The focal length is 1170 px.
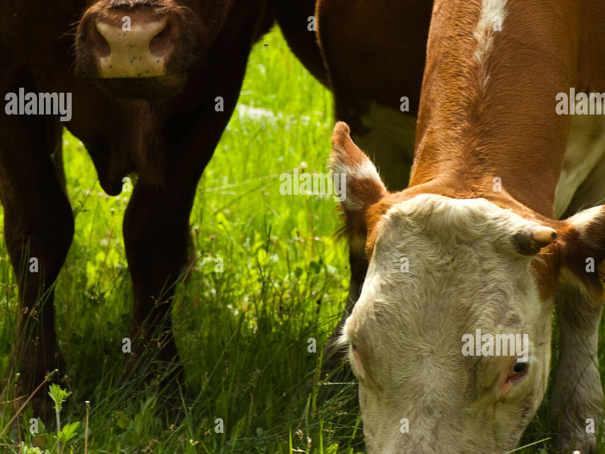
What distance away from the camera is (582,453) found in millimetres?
4392

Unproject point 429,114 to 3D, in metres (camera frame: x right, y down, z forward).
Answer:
(0.42, -0.38, 3.88)

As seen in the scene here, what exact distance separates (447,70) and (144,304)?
172 centimetres

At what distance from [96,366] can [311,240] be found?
1.55 metres

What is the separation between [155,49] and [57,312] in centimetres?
173

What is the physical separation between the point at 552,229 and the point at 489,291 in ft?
0.85

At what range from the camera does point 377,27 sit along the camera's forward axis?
16.0ft

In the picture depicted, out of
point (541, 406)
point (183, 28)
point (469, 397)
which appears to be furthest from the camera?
point (541, 406)

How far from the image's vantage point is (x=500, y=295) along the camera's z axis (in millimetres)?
3408

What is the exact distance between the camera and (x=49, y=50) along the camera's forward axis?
4.61 meters

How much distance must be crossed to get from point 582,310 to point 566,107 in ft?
3.45

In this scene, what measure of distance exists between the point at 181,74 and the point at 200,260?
1.84 meters

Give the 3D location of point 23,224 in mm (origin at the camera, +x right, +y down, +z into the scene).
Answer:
(-1125, -9, 4713)

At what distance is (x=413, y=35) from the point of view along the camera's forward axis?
481 cm

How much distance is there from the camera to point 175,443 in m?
4.24

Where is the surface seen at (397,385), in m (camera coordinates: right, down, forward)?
(0.27, 0.46, 3.40)

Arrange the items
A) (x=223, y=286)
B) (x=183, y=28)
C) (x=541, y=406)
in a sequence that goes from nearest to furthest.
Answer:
(x=183, y=28), (x=541, y=406), (x=223, y=286)

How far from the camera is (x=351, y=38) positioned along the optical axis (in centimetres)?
496

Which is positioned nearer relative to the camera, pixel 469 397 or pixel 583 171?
pixel 469 397

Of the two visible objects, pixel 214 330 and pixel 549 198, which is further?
pixel 214 330

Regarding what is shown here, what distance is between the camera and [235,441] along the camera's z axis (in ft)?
13.9

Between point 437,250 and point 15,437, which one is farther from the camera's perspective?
point 15,437

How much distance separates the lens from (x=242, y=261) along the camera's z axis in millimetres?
6064
